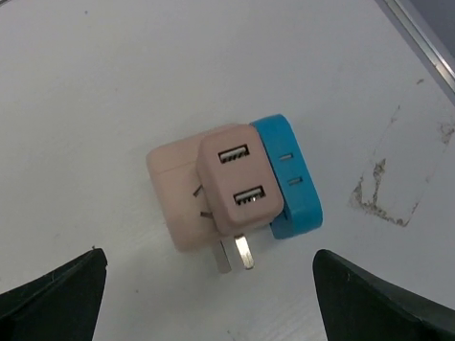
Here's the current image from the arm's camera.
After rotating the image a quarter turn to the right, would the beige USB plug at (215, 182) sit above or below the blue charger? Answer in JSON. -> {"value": "above"}
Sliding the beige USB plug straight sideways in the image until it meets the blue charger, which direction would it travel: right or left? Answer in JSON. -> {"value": "right"}
